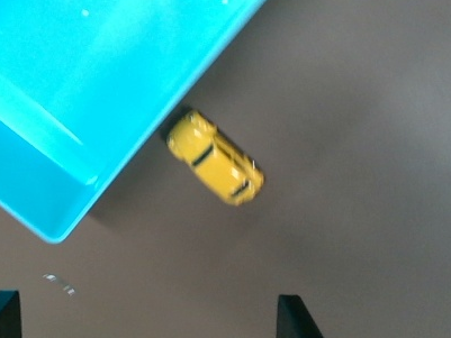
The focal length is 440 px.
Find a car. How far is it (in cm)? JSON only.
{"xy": [217, 158], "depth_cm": 42.0}
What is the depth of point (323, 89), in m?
0.415
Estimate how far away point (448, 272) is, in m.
0.460
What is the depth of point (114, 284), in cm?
52.8
